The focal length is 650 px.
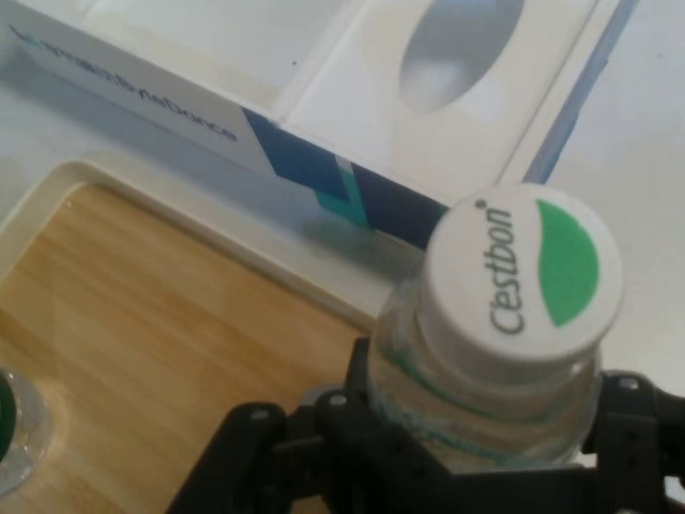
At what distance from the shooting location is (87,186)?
1.194 feet

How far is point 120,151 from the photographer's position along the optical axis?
377 millimetres

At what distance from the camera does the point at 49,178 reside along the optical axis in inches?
13.78

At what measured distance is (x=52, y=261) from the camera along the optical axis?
1.153 feet

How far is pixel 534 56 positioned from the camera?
0.274 metres

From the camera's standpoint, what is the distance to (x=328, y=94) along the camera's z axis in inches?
11.10

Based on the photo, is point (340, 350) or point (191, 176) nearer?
point (340, 350)

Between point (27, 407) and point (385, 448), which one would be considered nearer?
point (385, 448)

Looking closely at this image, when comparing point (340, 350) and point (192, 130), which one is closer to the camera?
point (340, 350)

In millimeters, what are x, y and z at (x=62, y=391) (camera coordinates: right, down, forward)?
(-140, 68, 326)

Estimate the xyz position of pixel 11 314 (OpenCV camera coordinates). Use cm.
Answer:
(-17.4, 3.1, 34.4)

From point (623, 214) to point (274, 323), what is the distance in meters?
0.181

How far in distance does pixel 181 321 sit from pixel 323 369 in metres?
0.079

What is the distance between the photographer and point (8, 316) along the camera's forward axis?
0.343 meters

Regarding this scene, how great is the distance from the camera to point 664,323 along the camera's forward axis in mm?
303

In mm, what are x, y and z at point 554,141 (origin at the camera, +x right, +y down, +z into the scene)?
(96, -52, 296)

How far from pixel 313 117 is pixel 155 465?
0.178 metres

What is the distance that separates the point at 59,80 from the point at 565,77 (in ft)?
0.978

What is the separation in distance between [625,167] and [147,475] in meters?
0.279

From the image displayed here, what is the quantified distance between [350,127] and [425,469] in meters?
0.194

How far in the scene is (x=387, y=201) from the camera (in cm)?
28.9

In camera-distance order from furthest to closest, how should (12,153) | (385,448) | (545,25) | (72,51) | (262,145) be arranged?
(12,153) > (72,51) > (262,145) > (545,25) > (385,448)

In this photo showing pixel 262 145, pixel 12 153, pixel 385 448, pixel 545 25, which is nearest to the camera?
pixel 385 448
